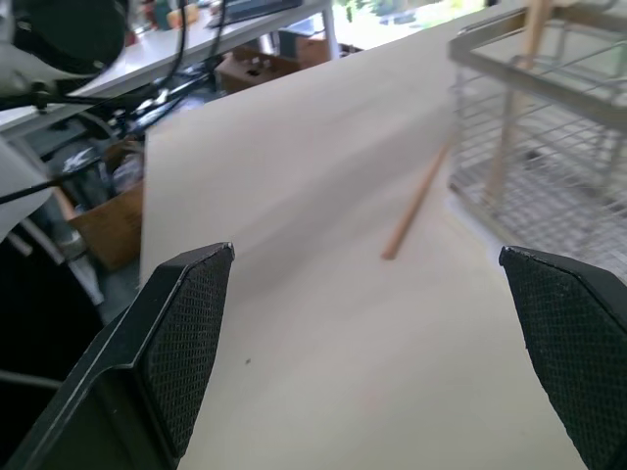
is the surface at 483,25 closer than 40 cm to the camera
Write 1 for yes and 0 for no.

1

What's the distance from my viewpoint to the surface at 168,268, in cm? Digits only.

7.7

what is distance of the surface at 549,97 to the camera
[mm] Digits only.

188

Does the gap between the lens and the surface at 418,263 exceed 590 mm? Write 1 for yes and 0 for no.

0

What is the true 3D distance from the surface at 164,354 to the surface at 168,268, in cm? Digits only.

2.0

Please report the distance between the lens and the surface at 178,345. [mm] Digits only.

68

